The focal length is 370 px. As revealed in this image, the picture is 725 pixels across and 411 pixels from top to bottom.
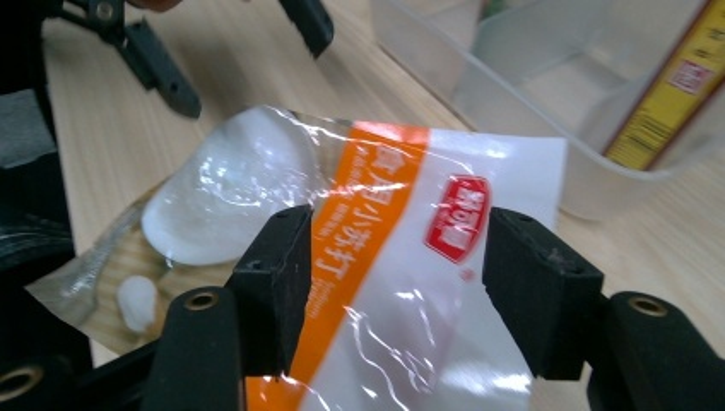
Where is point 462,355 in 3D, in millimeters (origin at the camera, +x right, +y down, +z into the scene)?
(34, 51, 127)

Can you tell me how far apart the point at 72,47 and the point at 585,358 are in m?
0.385

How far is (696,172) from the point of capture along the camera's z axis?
8.38 inches

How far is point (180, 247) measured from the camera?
16.0cm

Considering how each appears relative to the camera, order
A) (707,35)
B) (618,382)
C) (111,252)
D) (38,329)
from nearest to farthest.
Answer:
(618,382) → (707,35) → (111,252) → (38,329)

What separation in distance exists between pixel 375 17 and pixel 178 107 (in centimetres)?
16.0

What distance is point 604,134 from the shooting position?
0.185m

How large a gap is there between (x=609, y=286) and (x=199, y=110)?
206 mm

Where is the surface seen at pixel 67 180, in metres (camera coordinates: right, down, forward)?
(-0.174, -0.015, 0.218)

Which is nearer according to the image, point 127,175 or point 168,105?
point 168,105

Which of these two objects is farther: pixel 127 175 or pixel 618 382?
pixel 127 175

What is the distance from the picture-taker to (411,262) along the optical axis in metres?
0.141

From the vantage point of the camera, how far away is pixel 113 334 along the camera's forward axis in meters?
0.149

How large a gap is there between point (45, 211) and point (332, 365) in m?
0.270

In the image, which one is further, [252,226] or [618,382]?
[252,226]

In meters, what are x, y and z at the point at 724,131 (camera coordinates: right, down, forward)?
(0.141, -0.029, 0.144)

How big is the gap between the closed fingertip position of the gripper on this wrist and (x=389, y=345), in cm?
4.3

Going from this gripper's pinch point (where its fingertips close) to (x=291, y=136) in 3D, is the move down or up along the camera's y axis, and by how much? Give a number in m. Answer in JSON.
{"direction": "up", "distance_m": 0.039}

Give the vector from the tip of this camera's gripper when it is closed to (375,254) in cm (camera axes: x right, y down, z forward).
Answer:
(-0.4, 1.2, 3.3)

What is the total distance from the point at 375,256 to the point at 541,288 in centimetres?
7.8

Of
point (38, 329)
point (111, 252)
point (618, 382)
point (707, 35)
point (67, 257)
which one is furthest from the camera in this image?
point (67, 257)

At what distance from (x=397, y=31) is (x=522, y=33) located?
77 millimetres

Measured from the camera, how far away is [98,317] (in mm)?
156

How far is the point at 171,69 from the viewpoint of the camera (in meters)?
0.152

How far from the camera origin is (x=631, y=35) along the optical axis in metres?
0.246

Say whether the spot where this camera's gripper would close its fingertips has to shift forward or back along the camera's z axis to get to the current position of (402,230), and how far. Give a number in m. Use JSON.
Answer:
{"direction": "forward", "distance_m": 0.039}

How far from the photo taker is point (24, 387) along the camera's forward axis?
2.09 inches
